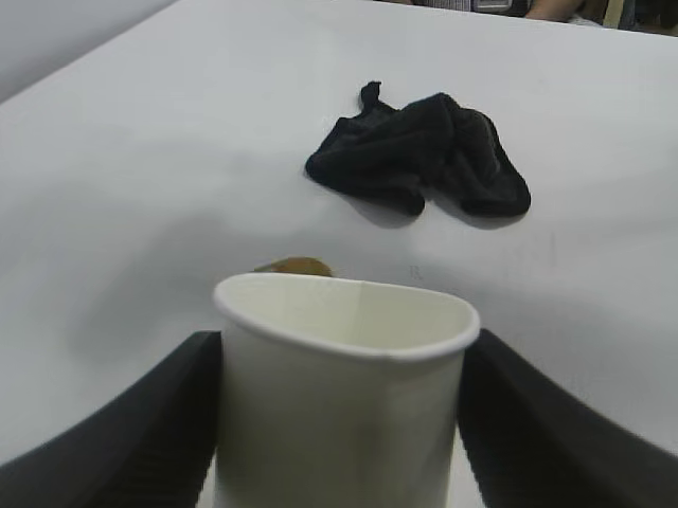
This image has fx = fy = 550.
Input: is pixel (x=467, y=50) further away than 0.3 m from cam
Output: yes
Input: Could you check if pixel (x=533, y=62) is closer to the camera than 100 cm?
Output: yes
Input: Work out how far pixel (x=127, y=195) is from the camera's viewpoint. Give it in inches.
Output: Its depth is about 12 in.
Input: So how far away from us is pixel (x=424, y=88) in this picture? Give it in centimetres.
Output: Somewhere near 44 cm.
